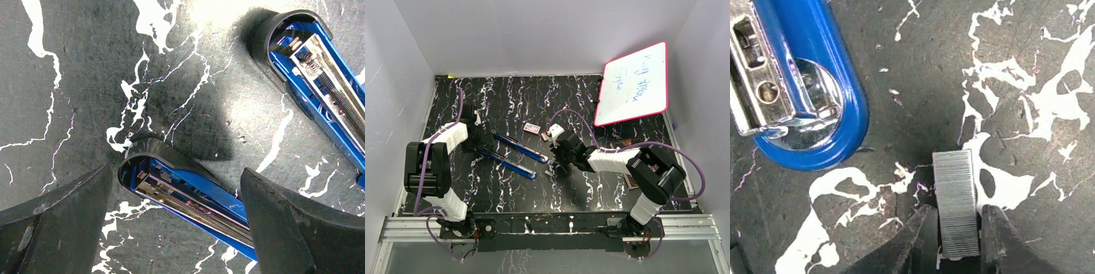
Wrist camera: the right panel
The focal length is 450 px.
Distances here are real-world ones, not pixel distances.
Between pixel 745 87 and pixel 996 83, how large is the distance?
0.244 feet

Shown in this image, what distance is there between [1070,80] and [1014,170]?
0.115ft

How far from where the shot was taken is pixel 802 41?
0.480 ft

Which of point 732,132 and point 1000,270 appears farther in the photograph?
point 732,132

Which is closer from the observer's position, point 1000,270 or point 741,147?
point 1000,270

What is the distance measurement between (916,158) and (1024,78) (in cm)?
4.4

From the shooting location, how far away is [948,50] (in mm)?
149

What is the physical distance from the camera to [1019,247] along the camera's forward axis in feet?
0.327

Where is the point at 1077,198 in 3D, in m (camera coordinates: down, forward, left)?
(0.021, 0.146, -0.056)

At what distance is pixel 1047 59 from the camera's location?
14.5 cm

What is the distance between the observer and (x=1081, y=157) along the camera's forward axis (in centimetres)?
14.6

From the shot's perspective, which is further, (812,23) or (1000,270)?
(812,23)

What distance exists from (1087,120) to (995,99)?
0.104ft

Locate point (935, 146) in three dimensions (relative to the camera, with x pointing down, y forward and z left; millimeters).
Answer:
(3, 151, -8)

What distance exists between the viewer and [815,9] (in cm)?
14.6

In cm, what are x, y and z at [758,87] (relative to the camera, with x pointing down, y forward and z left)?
(-1.3, 12.7, 4.0)

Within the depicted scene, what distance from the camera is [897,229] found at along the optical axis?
154mm

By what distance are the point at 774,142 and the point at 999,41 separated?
78 millimetres

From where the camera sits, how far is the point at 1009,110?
0.485 feet

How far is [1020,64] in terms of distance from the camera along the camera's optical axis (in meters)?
0.147
